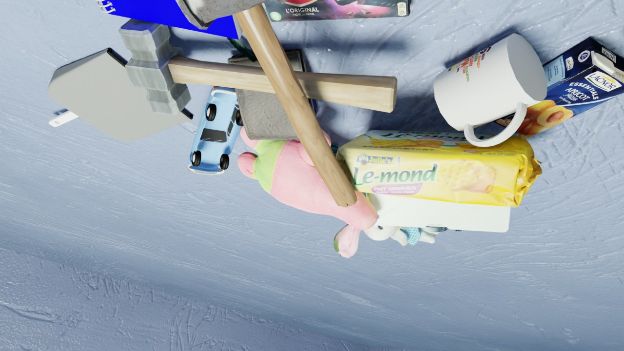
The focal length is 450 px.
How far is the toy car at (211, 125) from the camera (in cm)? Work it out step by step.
Edges: (232, 88), (203, 174)
Real size parallel to the image plane ~ 13.1 cm
Apparent size = sqrt((232 - 203)**2 + (174 - 88)**2) = 91 px
Distance = focal length * real size / apparent size = 450 * 13.1 / 91 = 64.8 cm
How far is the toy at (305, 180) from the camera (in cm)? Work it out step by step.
Edges: (241, 128), (368, 228)
Real size parallel to the image plane ~ 24.3 cm
Apparent size = sqrt((368 - 241)**2 + (228 - 128)**2) = 162 px
Distance = focal length * real size / apparent size = 450 * 24.3 / 162 = 67.5 cm
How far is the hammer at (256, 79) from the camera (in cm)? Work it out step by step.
Edges: (124, 46), (396, 91)
Real size parallel to the image plane ~ 31.8 cm
Apparent size = sqrt((396 - 124)**2 + (91 - 46)**2) = 276 px
Distance = focal length * real size / apparent size = 450 * 31.8 / 276 = 51.8 cm
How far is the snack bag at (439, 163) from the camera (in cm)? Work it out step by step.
Edges: (339, 162), (541, 172)
Real size parallel to the image plane ~ 25.8 cm
Apparent size = sqrt((541 - 339)**2 + (172 - 162)**2) = 202 px
Distance = focal length * real size / apparent size = 450 * 25.8 / 202 = 57.5 cm
